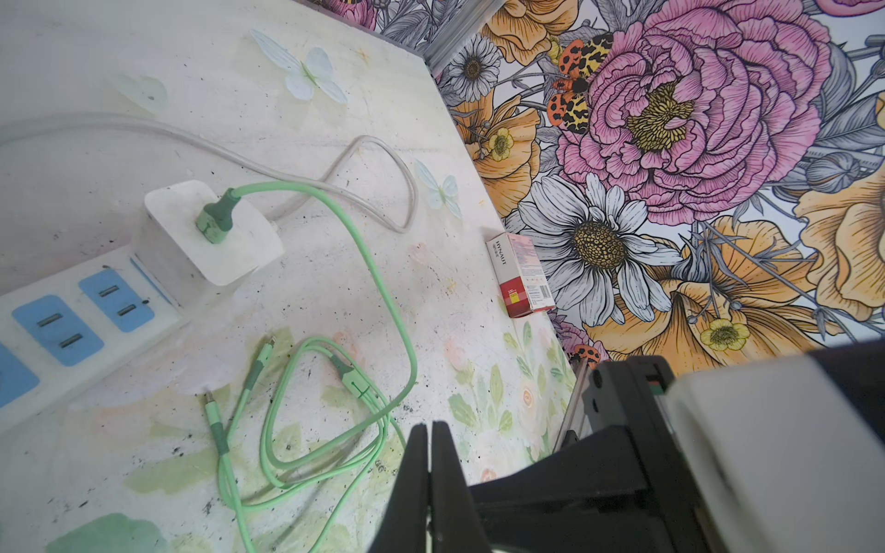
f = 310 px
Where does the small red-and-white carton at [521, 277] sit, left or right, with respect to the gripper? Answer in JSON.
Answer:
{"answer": "right"}
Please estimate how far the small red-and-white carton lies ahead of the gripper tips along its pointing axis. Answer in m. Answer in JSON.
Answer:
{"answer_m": 0.390}
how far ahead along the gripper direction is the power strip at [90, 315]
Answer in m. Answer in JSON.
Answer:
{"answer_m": 0.069}
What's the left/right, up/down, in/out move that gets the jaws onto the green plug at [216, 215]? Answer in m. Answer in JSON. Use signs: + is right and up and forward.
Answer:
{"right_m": -0.111, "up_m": 0.038, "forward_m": 0.092}
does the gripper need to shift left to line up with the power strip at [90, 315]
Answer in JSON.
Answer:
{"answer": true}
